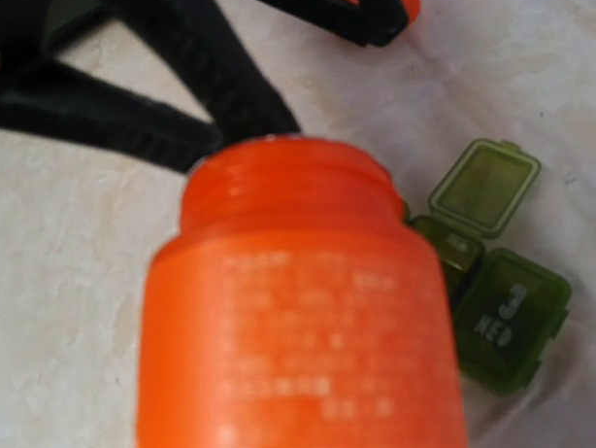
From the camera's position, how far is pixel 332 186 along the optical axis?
2.94 inches

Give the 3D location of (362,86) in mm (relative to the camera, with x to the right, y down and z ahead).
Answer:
(32, -68, 240)

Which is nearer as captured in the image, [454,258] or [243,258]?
[243,258]

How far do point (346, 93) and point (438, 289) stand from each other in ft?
0.603

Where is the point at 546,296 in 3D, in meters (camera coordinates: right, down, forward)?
(0.074, 0.022, 0.138)

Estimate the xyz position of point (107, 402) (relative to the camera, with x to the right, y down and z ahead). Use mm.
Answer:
(-78, 73, 189)

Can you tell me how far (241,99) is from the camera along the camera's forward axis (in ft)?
0.264

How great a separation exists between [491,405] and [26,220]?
0.256 meters

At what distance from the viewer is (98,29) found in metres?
0.361

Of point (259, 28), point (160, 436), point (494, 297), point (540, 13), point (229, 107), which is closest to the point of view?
point (160, 436)

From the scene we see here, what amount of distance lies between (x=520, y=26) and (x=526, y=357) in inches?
7.01

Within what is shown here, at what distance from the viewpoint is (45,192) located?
0.272 m

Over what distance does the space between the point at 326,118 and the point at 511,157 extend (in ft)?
0.303

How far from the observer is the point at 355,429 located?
53 millimetres

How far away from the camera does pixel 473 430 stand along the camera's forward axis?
14.6cm

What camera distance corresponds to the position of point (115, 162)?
0.871 ft

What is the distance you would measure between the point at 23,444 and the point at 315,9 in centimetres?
21.2

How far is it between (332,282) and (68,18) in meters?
0.378

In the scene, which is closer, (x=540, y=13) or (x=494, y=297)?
(x=494, y=297)

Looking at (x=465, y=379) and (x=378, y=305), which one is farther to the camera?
(x=465, y=379)

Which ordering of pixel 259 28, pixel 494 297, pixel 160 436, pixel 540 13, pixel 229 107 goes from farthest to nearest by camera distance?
1. pixel 259 28
2. pixel 540 13
3. pixel 494 297
4. pixel 229 107
5. pixel 160 436

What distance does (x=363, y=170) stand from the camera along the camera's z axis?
0.262 feet

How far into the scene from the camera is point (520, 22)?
0.233 metres
